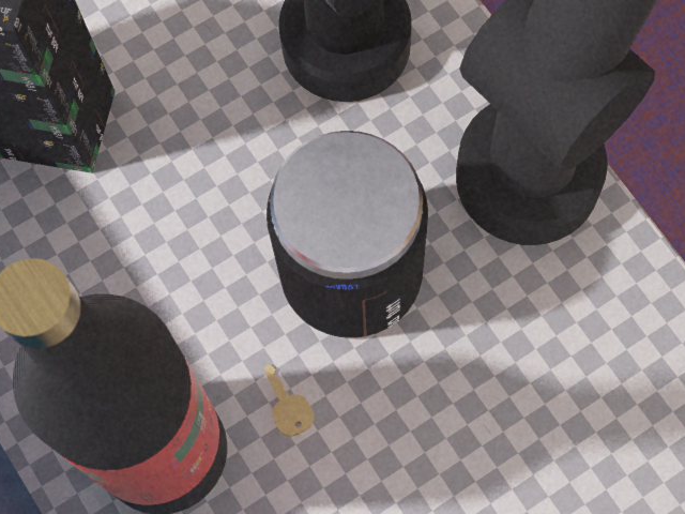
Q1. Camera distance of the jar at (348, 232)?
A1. 26.1 inches.

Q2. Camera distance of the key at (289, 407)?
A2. 29.7 inches.

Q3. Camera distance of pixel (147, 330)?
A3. 22.1 inches.

